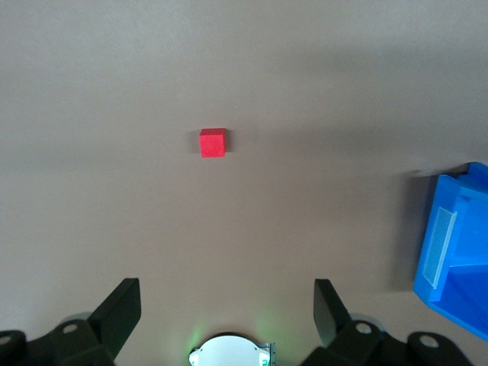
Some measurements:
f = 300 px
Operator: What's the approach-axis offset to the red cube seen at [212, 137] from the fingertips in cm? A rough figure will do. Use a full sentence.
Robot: The along-axis distance from the fingertips to the red cube seen at [212, 137] works out to 28 cm.
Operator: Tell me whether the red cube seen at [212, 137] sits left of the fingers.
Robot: yes
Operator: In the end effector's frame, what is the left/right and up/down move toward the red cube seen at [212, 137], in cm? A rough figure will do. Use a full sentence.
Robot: The alignment correction needed for the red cube seen at [212, 137] in the gripper frame is 4 cm to the left and 11 cm up.
